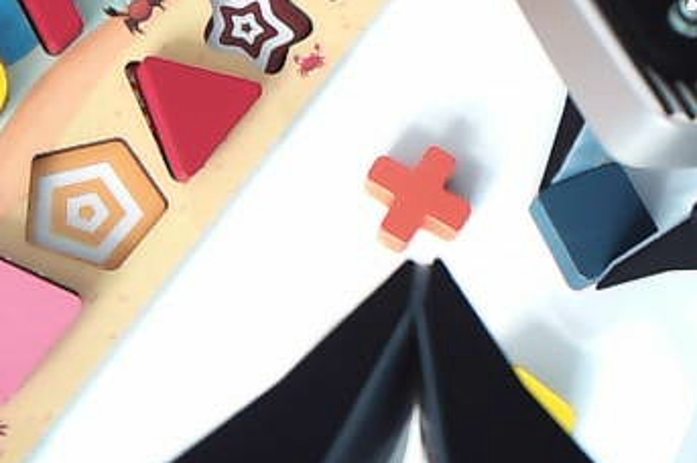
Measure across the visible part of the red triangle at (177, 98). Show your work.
Physical size ~ 3.6 cm
Edge pixels: (138, 65), (224, 137)
Apparent size = sqrt((224 - 138)**2 + (137 - 65)**2) = 112 px
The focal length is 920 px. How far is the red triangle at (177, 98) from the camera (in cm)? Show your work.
Distance = focal length * physical size / apparent size = 920 * 3.6 / 112 = 29.6 cm
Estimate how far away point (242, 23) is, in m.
0.34
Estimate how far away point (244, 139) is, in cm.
32.4
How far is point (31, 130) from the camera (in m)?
0.29
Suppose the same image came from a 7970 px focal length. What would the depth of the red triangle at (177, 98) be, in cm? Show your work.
Distance = focal length * physical size / apparent size = 7970 * 3.6 / 112 = 256.2 cm
